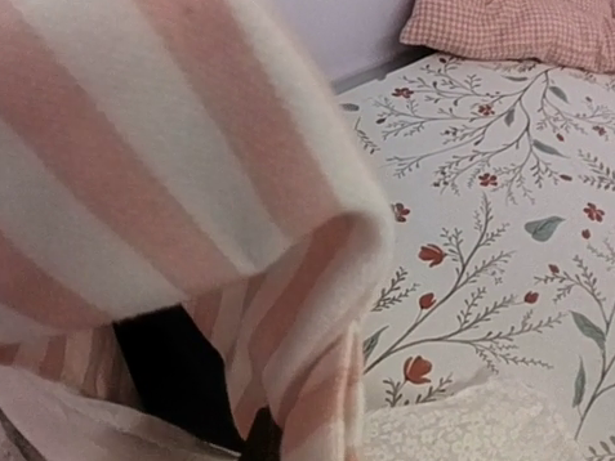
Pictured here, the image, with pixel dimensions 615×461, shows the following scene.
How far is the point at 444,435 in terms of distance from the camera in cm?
18.4

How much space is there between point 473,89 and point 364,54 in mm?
116

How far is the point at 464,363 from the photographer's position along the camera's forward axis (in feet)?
0.678

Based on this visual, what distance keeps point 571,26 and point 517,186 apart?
227 millimetres

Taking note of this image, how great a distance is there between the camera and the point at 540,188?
279mm

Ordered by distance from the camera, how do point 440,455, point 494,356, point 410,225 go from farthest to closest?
point 410,225
point 494,356
point 440,455

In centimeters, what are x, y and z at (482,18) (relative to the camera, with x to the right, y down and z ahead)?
(17.4, -20.5, 37.4)

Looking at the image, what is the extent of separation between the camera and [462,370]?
8.05 inches

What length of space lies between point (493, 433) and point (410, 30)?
0.351 m

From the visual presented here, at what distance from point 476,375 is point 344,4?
32.8 centimetres

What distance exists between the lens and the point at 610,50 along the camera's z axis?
0.350 m

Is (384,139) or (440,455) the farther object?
(384,139)

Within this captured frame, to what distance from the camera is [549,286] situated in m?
0.229

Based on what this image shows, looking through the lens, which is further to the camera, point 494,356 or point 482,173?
point 482,173

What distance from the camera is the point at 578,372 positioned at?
0.630 feet

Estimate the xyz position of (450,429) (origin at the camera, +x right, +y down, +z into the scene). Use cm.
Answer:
(6.7, 9.4, 18.6)

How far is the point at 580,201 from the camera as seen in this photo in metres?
0.267
